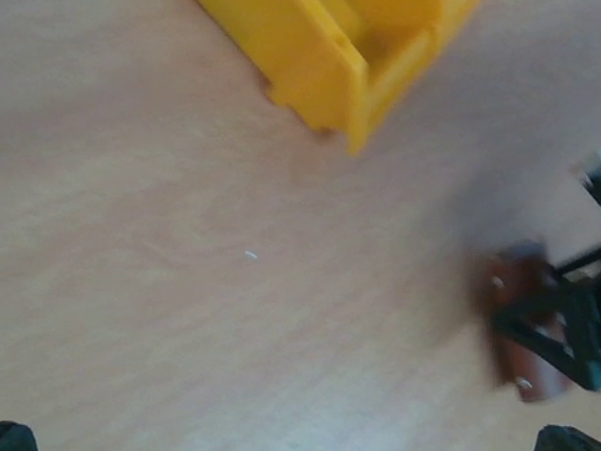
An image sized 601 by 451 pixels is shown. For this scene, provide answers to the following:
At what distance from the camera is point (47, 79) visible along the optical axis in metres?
0.284

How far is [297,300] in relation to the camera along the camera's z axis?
12.82 inches

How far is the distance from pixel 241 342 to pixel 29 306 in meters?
0.112

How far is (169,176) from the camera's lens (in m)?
0.304

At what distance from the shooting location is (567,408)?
420 millimetres

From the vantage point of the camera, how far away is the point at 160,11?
0.326m

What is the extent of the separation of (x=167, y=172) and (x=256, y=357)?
116 millimetres

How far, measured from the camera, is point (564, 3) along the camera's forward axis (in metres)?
0.543

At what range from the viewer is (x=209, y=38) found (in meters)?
0.338

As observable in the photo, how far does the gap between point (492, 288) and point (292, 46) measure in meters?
0.232

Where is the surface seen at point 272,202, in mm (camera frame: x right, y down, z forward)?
(-17, -14, 333)

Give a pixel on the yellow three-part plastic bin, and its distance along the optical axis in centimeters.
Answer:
(285,17), 29.7 centimeters

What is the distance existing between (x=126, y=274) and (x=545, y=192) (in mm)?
354

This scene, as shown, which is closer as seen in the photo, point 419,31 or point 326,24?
point 326,24

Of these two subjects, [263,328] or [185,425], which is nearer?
[185,425]

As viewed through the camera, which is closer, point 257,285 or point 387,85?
point 257,285

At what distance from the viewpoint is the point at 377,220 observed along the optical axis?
370 mm

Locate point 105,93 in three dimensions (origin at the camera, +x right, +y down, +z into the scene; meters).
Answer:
(-0.107, -0.072, 0.298)
